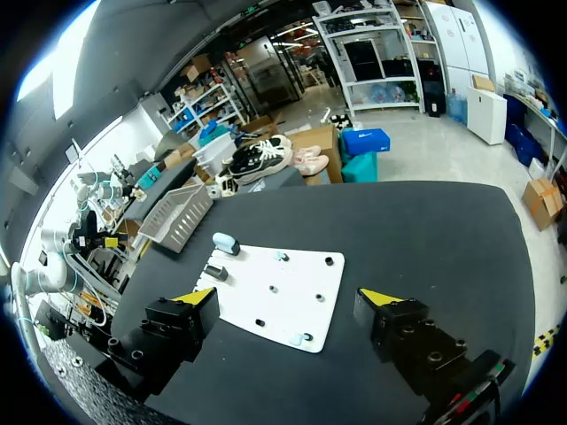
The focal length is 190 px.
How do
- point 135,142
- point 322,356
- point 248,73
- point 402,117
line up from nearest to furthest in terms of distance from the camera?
point 322,356 → point 402,117 → point 248,73 → point 135,142

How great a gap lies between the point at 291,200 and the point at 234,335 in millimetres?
316

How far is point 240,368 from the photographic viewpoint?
0.223 metres

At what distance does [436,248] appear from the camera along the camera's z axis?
223 mm

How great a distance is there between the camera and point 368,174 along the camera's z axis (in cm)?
119.1

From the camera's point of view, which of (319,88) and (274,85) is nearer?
(274,85)

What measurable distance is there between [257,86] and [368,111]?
247.5cm

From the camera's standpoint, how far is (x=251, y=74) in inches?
115.21

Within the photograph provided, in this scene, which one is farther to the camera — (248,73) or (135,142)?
(135,142)

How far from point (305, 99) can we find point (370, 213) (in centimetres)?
496.8

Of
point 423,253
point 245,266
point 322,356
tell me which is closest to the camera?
point 322,356

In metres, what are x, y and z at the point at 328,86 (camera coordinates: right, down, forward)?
(1.116, -3.726, 4.040)

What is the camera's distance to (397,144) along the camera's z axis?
1632mm

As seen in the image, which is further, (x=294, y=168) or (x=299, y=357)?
(x=294, y=168)

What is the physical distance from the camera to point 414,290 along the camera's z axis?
204mm

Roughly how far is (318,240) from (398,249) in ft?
0.465

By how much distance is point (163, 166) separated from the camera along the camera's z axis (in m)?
2.146

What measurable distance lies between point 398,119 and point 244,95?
2565 millimetres

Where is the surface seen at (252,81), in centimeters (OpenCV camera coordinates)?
(-72.6, -290.8, 299.0)

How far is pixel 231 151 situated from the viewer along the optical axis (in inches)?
72.16

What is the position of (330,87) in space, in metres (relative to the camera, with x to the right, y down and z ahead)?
(1.138, -3.545, 3.870)

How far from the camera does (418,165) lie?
1328mm

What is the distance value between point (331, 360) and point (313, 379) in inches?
1.47
